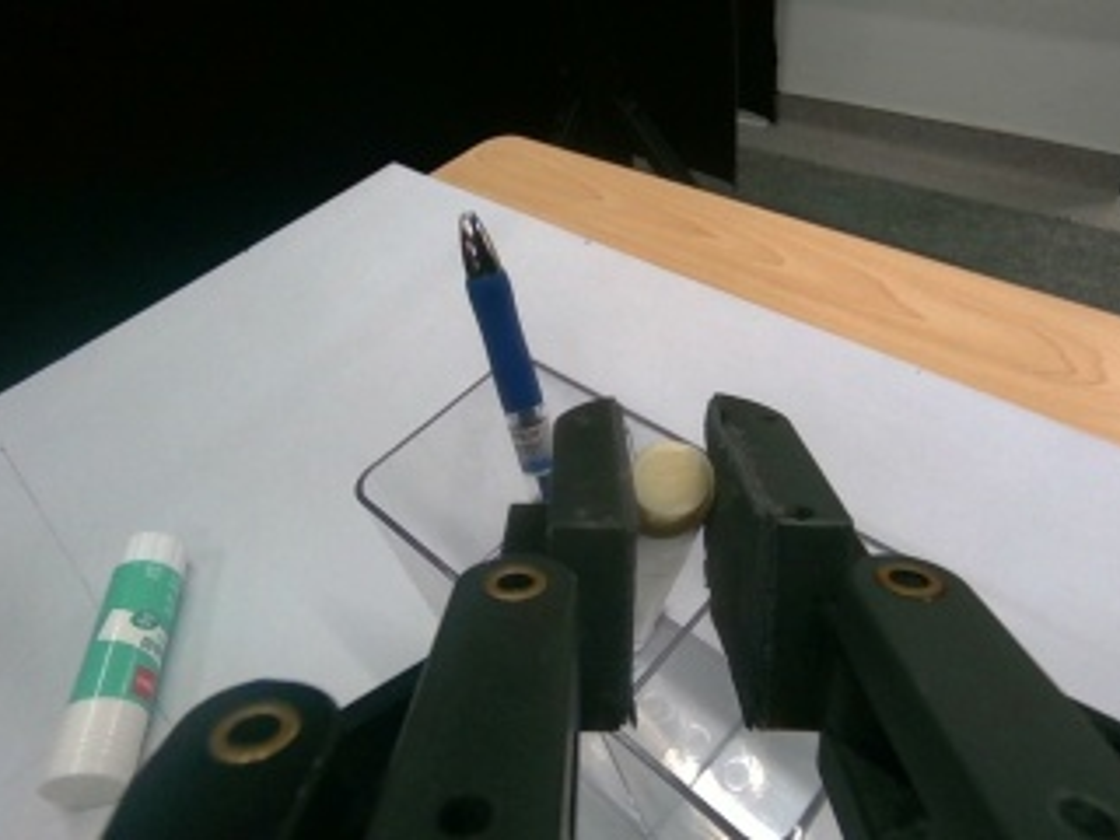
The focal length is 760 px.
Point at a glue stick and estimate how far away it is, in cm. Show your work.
Pixel: (106, 719)
Edges: (84, 660), (160, 684)
Span in pixels = sqrt((160 - 84)^2 + (684 - 660)^2) = 80 px
Real span ≈ 2.6 cm
Distance = focal length * real span / span in pixels = 760 * 2.6 / 80 = 24.7 cm
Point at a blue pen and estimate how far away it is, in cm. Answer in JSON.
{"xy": [488, 285], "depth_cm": 19.5}
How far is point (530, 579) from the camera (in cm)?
7.1
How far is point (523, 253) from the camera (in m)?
0.441
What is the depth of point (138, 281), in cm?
90.6
